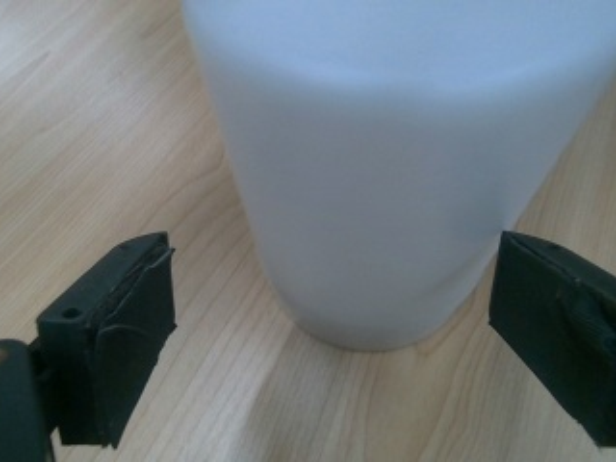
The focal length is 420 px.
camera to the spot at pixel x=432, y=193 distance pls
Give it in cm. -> Around 8cm
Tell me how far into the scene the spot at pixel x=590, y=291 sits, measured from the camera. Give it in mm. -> Around 71mm
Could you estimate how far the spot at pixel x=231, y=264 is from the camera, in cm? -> Around 18cm
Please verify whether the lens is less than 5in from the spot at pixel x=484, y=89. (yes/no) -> Yes
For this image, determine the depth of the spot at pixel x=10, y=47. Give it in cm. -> Around 27cm
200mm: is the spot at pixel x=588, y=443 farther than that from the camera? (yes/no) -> No
